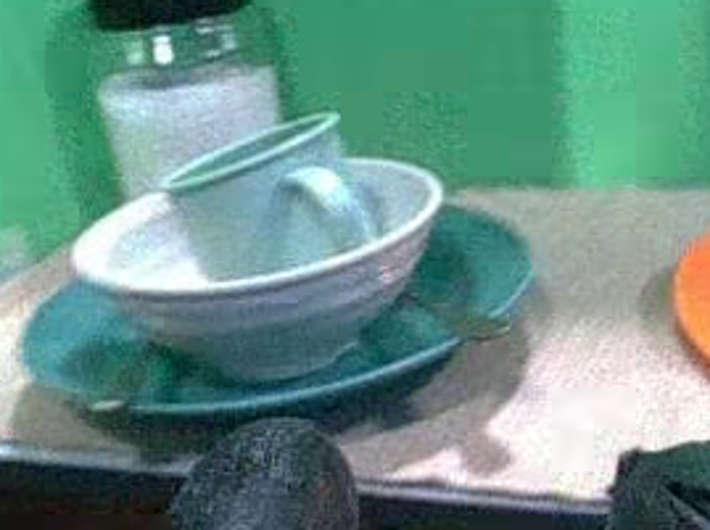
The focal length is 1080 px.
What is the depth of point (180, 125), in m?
0.63
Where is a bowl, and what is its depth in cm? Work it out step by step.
Pixel: (262, 328)
Edge pixels: (117, 303), (421, 251)
Apparent size = sqrt((421 - 117)^2 + (303 - 251)^2) = 308 px
Actual size ≈ 12.1 cm
Depth = focal length * actual size / apparent size = 1080 * 12.1 / 308 = 42.4 cm
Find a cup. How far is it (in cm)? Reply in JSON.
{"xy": [267, 204], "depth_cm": 42.2}
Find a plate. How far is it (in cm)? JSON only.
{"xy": [473, 267], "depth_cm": 49.8}
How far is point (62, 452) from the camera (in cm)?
44.1
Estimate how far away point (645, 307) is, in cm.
49.3
